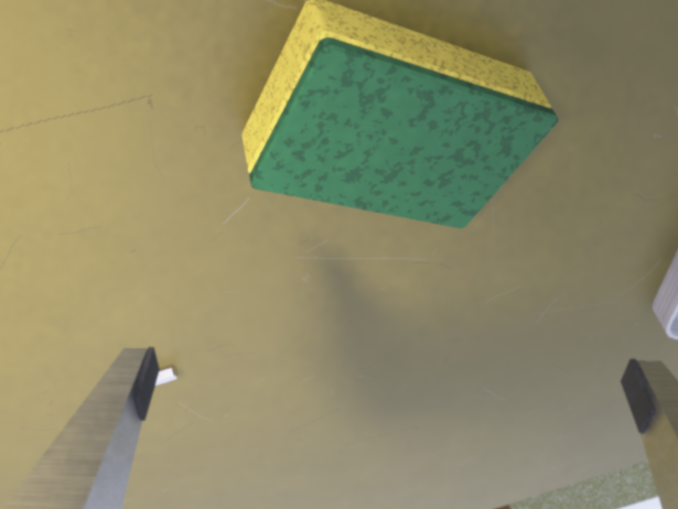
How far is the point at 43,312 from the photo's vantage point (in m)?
0.318

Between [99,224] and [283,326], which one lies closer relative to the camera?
[99,224]

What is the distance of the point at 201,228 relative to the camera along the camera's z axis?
295 millimetres

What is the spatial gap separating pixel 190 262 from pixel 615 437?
49.4cm

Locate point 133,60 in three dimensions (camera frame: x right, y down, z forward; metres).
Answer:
(-0.067, -0.064, 0.224)

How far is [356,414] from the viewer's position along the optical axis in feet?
1.576

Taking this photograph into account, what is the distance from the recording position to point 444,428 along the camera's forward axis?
1.752 feet

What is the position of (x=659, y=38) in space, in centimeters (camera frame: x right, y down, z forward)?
(12.3, -8.3, 26.3)

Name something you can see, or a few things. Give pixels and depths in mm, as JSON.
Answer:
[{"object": "sponge", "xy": [390, 119], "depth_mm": 229}]

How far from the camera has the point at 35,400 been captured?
0.378m

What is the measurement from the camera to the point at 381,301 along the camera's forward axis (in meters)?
0.371

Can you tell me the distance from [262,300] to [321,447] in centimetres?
20.9

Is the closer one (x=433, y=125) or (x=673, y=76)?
(x=433, y=125)

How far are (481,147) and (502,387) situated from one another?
289 mm

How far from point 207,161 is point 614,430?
1.664ft

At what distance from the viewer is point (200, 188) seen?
10.87 inches

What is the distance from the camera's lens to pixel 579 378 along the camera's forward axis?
1.676 ft
